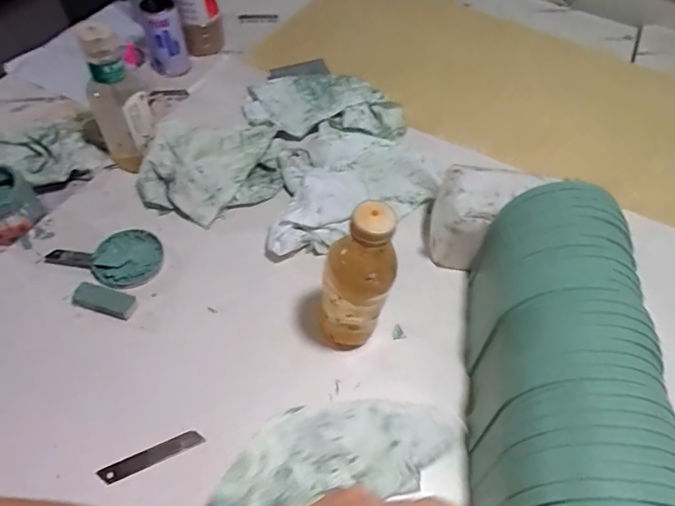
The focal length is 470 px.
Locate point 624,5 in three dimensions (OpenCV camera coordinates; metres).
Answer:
(0.646, -0.556, 1.029)

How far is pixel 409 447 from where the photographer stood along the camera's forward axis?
47.1 cm

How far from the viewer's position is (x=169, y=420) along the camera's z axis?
1.626 feet

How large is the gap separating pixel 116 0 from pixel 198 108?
468mm

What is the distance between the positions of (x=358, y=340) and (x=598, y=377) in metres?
0.242

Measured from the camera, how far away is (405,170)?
681 millimetres

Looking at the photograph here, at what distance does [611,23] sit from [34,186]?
1.188m

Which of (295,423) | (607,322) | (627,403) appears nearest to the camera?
(627,403)

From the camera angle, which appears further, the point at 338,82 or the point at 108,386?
the point at 338,82

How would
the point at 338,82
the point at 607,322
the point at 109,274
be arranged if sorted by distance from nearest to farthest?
the point at 607,322 < the point at 109,274 < the point at 338,82

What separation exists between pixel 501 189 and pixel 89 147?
23.01 inches

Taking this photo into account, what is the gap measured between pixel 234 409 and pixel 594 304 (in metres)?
0.372

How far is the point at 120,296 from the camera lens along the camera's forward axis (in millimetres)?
558

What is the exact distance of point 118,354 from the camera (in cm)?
53.8

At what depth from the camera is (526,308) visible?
0.431 meters

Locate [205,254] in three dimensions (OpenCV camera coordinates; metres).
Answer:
(-0.171, 0.001, 0.614)

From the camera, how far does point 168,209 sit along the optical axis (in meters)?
0.657

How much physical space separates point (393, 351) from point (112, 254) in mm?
369

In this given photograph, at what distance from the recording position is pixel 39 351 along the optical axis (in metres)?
0.534

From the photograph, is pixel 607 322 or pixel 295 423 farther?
pixel 295 423

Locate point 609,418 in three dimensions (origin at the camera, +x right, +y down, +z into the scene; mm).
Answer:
(209, 127, 351)

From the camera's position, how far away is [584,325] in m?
0.390

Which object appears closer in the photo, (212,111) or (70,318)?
(70,318)
